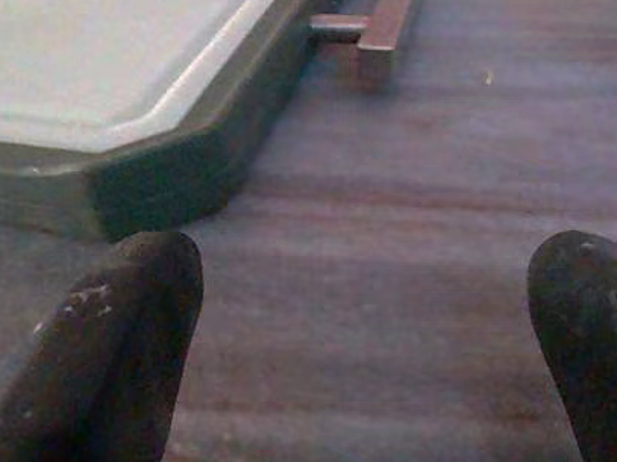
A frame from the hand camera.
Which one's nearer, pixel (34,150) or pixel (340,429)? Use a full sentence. Measured from the camera, the closer of pixel (34,150) and pixel (340,429) is pixel (340,429).
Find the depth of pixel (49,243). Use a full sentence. The range from the camera to pixel (49,243) is 14.5 centimeters.
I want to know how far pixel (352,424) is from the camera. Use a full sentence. Measured from the camera, pixel (352,424) is 10.8 centimeters away.
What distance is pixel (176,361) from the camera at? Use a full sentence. The scene depth at pixel (176,361) is 9.2 centimeters.
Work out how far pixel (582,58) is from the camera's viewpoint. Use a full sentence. Pixel (582,58) appears at a camera distance of 20.0 centimeters.
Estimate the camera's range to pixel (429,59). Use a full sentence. Pixel (429,59) lies at roughly 20.5 centimeters from the camera.
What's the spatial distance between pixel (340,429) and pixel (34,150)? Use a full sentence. Pixel (340,429) and pixel (34,150) sit about 9.1 centimeters from each other.
